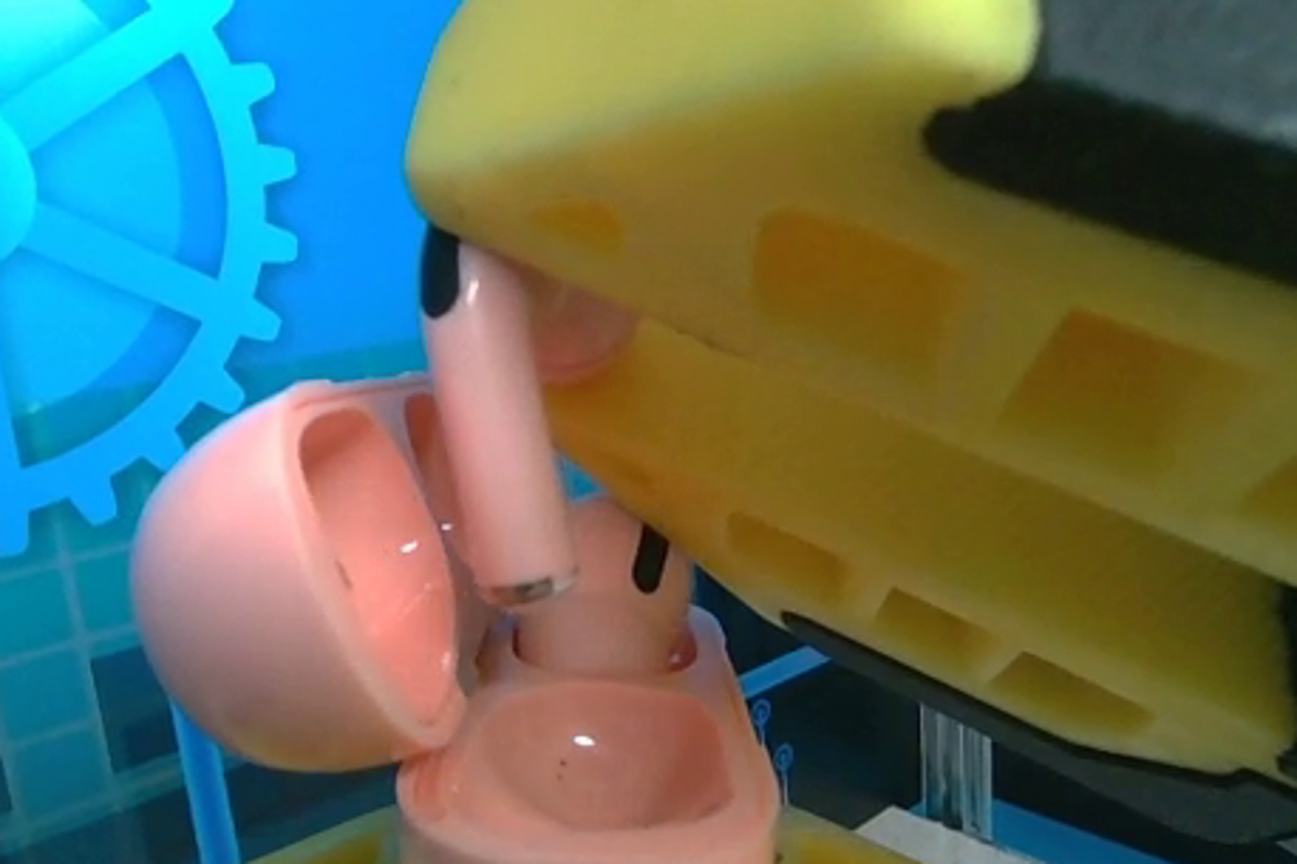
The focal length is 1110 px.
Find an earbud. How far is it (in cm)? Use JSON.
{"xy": [471, 293], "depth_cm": 6.2}
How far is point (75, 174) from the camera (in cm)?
44.2
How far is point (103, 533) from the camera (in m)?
0.46
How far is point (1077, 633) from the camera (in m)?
0.07
